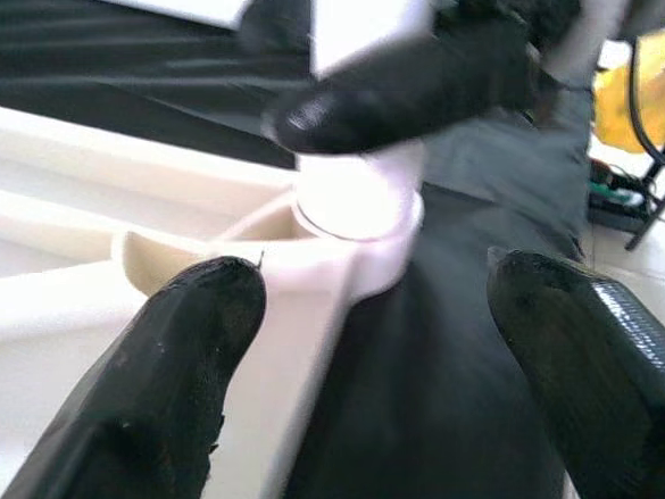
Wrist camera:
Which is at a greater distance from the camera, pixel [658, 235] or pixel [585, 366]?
pixel [658, 235]

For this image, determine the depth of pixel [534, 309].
80 mm

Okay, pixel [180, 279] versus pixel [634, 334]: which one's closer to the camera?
pixel [634, 334]

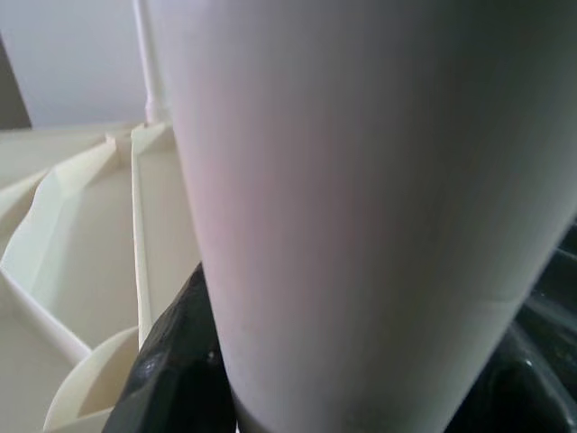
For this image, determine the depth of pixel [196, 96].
53 mm

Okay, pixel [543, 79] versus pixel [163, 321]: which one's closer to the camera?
pixel [543, 79]

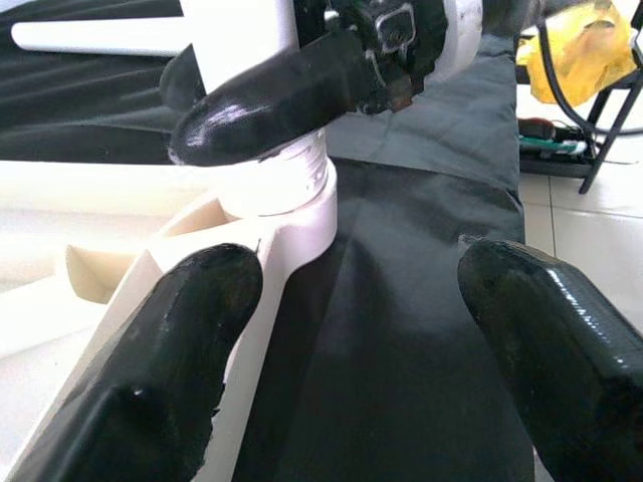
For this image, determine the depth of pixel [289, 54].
138 mm

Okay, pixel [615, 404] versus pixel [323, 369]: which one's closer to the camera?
pixel [615, 404]

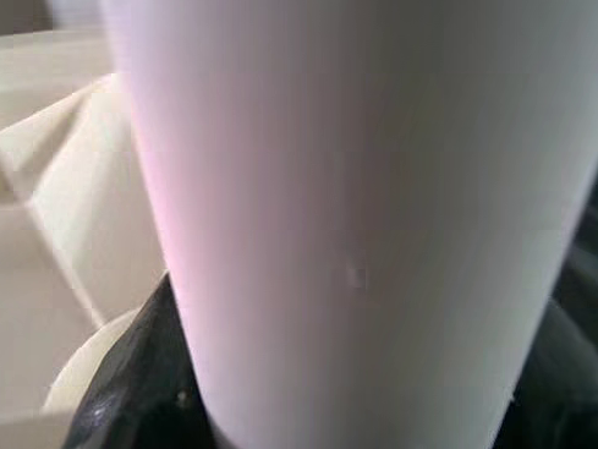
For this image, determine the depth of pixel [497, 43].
42 mm

